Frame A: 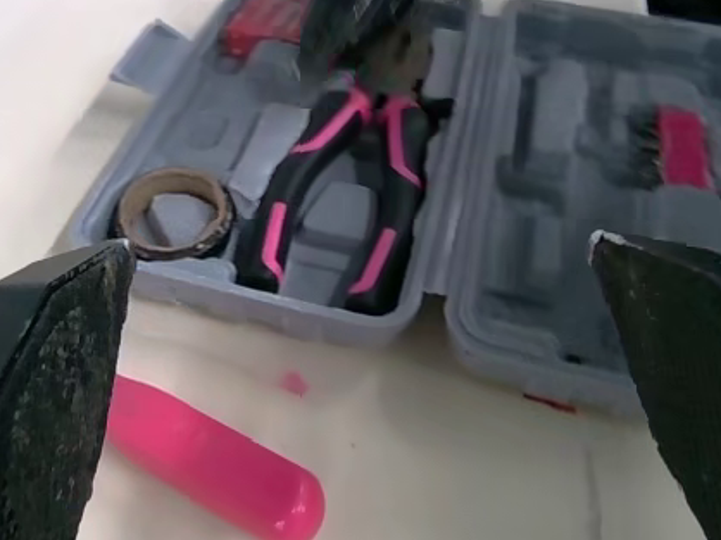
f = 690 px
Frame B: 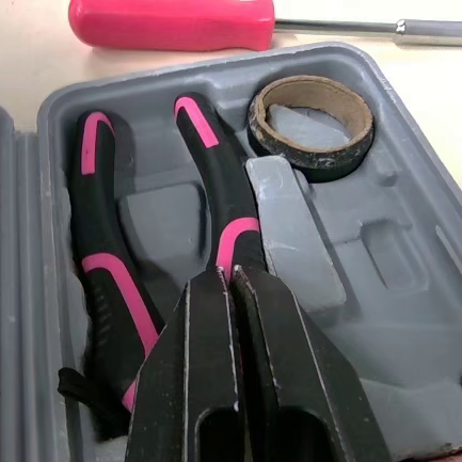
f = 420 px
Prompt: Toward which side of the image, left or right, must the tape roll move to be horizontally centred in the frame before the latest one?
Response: Right

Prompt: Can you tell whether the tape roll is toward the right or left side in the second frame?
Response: Right

